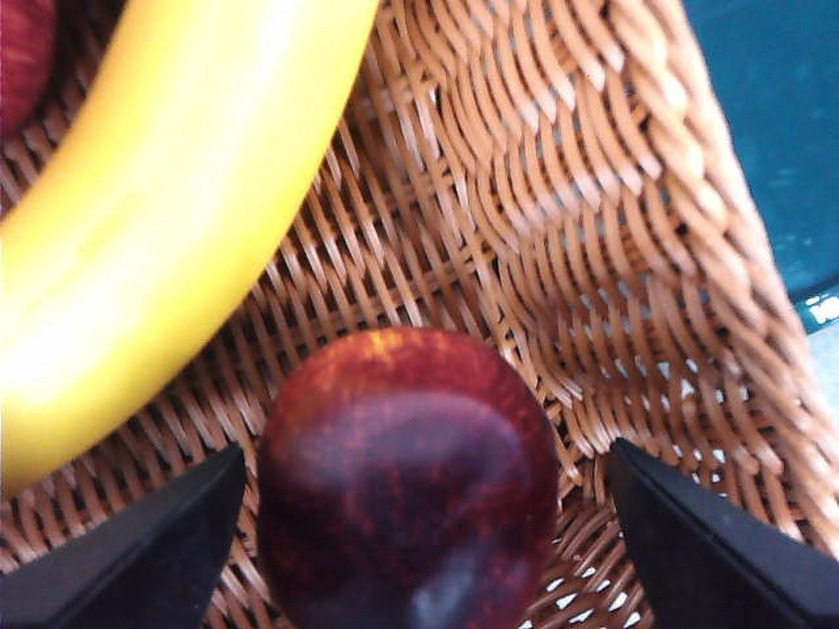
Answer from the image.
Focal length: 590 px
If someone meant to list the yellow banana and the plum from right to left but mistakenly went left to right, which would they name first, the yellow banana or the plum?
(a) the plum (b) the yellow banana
(b)
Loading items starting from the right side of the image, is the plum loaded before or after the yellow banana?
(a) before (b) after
(a)
